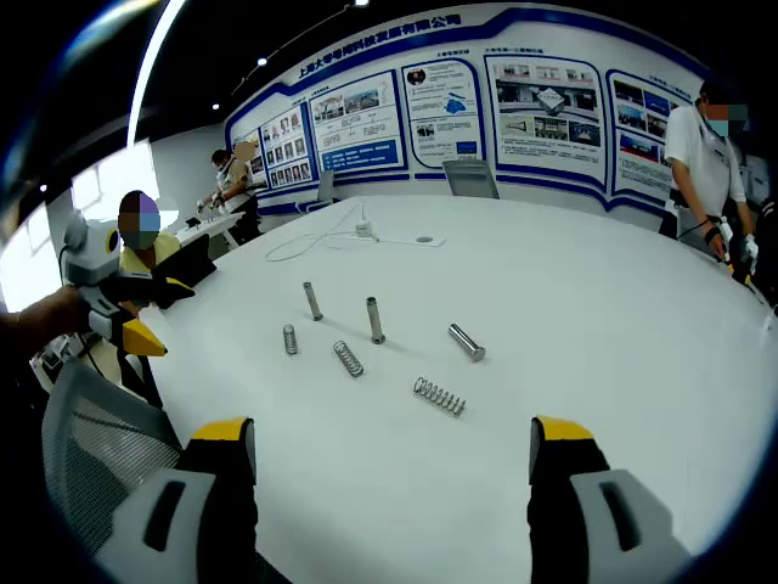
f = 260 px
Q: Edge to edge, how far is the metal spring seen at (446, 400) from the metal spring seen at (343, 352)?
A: 60 mm.
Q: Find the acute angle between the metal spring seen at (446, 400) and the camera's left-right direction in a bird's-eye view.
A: 43 degrees.
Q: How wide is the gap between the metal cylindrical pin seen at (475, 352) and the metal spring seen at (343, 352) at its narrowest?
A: 106 mm.
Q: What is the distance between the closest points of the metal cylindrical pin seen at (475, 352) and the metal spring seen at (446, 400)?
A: 47 mm.
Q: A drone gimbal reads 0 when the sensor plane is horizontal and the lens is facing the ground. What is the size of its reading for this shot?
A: 60 degrees.
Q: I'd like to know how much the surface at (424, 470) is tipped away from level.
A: 0 degrees.
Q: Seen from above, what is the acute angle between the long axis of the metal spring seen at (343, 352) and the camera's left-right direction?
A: 56 degrees.
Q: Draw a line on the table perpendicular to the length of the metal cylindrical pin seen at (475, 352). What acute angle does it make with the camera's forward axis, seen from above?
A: 65 degrees.
